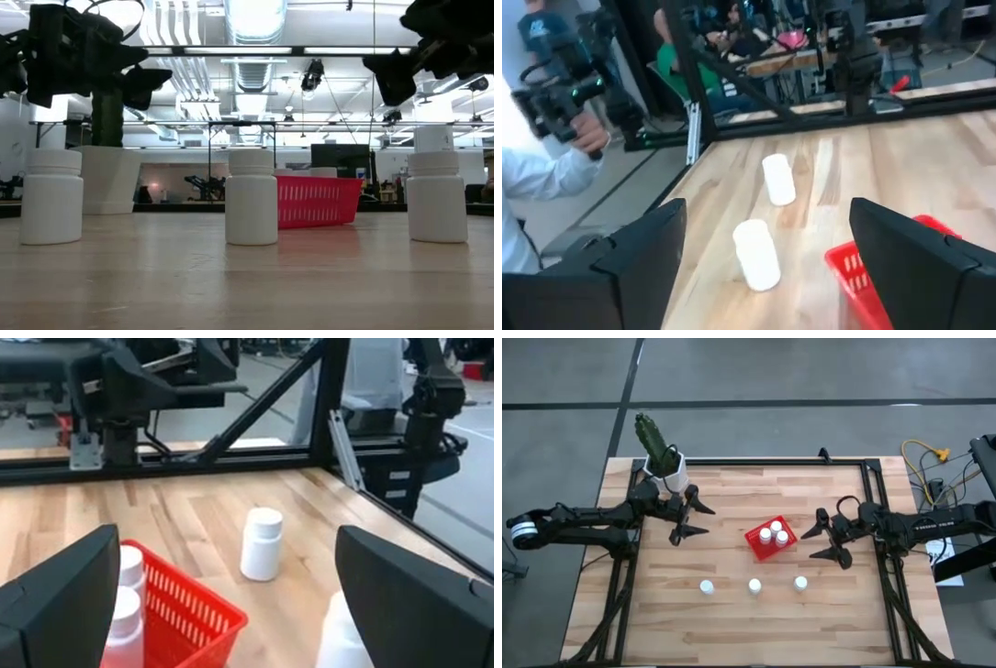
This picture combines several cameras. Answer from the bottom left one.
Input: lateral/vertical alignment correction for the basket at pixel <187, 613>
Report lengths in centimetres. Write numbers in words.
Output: left: one centimetre and down: eighteen centimetres
